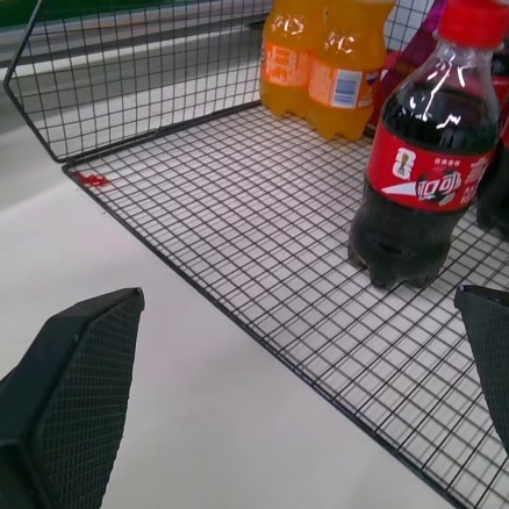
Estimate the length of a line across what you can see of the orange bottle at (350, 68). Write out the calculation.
True size ≈ 5.8 cm
Edges: (312, 62), (380, 73)
Size in the image = √((380 - 312)² + (73 - 62)²) = 69 px
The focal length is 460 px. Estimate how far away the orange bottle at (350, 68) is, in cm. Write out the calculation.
Distance from the camera = focal length × true size / size in the image = 460 × 5.8 / 69 = 38.7 cm
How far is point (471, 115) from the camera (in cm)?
21.6
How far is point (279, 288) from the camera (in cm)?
28.3
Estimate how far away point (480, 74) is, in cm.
21.4
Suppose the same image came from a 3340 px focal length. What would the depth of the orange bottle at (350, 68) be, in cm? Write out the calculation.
Distance from the camera = focal length × true size / size in the image = 3340 × 5.8 / 69 = 280.8 cm
